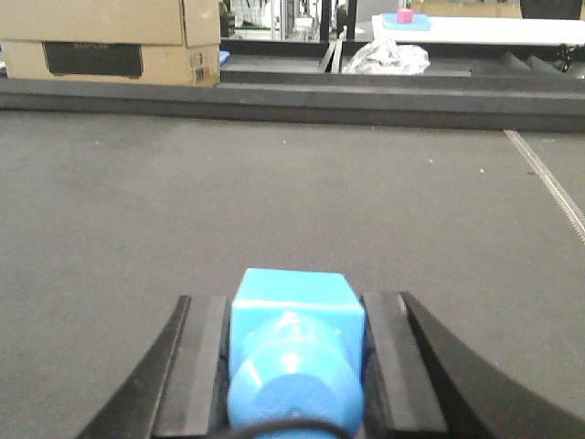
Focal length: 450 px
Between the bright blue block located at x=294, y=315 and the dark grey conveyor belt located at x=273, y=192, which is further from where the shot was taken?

the dark grey conveyor belt

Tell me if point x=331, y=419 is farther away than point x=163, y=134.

no

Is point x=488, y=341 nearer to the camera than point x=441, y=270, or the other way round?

point x=488, y=341

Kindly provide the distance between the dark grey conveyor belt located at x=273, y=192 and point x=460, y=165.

37.2 centimetres

